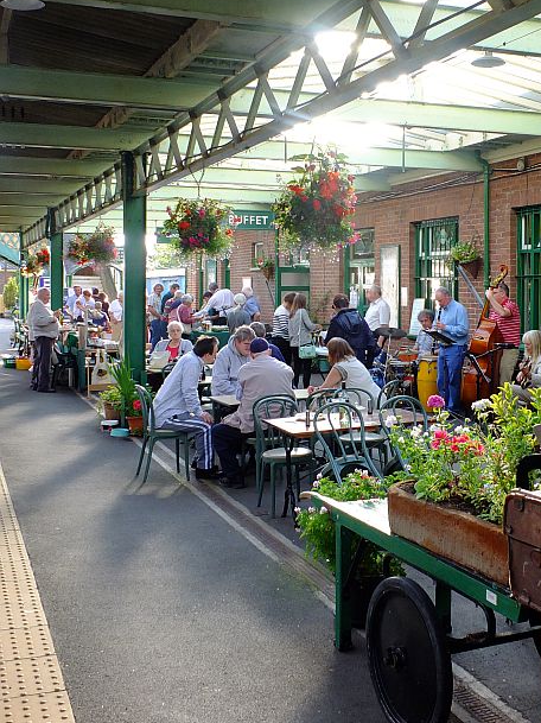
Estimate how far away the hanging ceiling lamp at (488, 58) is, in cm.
761.7
